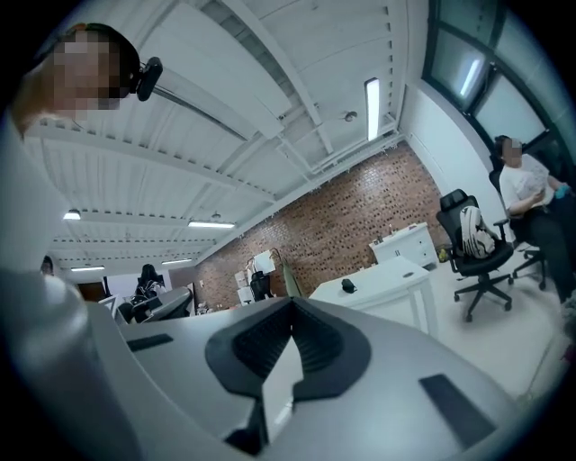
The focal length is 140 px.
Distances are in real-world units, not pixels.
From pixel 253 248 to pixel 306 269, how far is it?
1638 mm

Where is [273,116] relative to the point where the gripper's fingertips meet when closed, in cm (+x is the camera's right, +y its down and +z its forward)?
(-17.9, -127.9, 112.5)

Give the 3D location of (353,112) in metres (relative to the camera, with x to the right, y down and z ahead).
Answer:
(0.845, -1.565, 1.391)

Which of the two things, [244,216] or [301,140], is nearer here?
[301,140]

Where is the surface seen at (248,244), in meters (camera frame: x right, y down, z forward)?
(-1.197, 0.454, 3.830)

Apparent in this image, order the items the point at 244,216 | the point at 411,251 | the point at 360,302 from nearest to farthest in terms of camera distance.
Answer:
the point at 360,302 → the point at 411,251 → the point at 244,216

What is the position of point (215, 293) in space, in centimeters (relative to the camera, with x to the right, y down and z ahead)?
(-292.6, 255.9, 464.9)

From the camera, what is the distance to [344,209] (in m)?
2.645

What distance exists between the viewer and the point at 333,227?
273.8 centimetres

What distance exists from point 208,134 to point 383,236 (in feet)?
10.580

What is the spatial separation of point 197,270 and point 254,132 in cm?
633.6

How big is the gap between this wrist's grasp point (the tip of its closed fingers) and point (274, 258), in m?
2.901

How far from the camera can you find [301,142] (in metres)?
2.090

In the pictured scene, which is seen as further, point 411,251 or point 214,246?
point 214,246

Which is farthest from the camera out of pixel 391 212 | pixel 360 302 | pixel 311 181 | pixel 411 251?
pixel 311 181

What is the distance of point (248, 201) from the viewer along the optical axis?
10.679 ft

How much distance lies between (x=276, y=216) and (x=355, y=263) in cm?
211.1

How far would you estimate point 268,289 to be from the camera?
2.628 metres

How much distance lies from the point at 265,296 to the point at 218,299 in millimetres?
3415

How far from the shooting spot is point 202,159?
1668 mm

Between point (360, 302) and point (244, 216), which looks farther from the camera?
point (244, 216)

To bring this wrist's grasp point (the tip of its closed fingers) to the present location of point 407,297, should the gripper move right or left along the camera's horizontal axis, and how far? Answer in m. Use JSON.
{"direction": "right", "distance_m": 0.528}

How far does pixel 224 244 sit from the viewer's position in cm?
434.1

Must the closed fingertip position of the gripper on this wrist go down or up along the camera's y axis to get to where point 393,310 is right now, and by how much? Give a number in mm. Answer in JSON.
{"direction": "down", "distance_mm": 304}

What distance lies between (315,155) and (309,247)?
6.387 feet

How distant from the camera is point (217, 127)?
1330mm

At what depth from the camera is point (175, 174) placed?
1635mm
